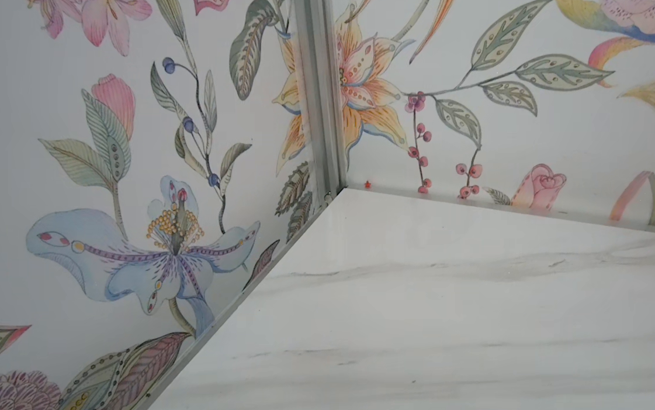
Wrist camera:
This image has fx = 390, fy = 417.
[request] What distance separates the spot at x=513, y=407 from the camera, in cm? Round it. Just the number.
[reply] 25
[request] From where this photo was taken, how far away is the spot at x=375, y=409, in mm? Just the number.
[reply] 263
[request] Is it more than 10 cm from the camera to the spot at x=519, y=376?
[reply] yes
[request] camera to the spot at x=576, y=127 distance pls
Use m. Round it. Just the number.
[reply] 0.44
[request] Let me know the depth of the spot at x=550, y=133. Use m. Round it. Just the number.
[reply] 0.45
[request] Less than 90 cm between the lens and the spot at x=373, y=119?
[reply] yes
